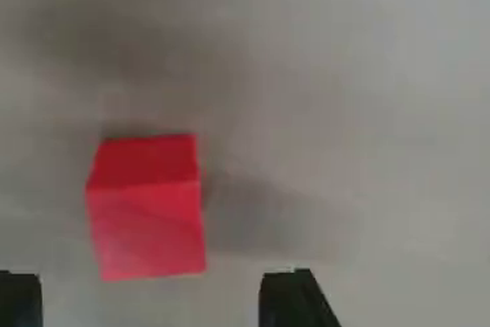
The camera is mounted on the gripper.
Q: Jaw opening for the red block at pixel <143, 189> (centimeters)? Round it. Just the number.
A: 3
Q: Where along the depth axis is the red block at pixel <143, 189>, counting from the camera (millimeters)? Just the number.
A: 151
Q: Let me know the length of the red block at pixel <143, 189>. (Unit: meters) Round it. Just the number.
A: 0.05
